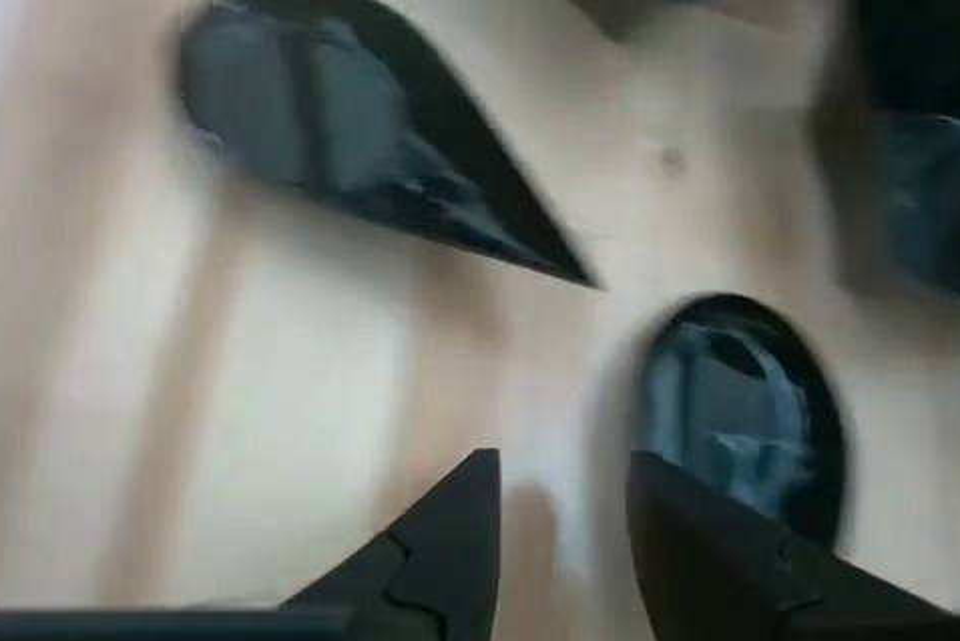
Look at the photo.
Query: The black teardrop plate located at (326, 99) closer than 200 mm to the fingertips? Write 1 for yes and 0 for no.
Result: 1
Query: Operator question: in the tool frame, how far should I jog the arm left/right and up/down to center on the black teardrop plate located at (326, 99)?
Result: left by 46 mm / up by 60 mm
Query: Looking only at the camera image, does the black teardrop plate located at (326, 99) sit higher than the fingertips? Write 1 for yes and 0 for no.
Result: 1
